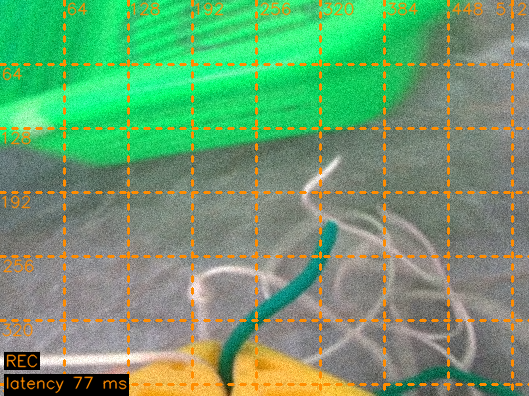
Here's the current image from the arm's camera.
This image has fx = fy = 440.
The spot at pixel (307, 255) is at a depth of 19.2 cm.
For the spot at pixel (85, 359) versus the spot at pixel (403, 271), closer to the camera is the spot at pixel (403, 271).
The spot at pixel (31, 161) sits 28.7 cm from the camera.
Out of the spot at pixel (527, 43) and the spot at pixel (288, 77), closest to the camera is the spot at pixel (288, 77).
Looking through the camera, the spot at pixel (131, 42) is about 28.0 cm away.
